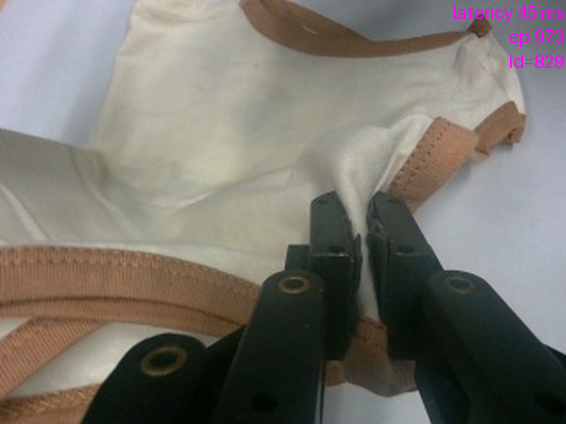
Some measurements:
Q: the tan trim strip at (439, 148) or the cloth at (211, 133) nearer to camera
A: tan trim strip
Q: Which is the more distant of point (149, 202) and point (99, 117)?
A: point (99, 117)
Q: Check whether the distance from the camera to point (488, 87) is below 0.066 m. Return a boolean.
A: False
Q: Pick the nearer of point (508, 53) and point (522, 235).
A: point (522, 235)
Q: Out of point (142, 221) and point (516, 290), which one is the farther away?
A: point (142, 221)
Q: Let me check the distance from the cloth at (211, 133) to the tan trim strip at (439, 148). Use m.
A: 0.144
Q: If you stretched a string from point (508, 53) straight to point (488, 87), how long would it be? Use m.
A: 0.029
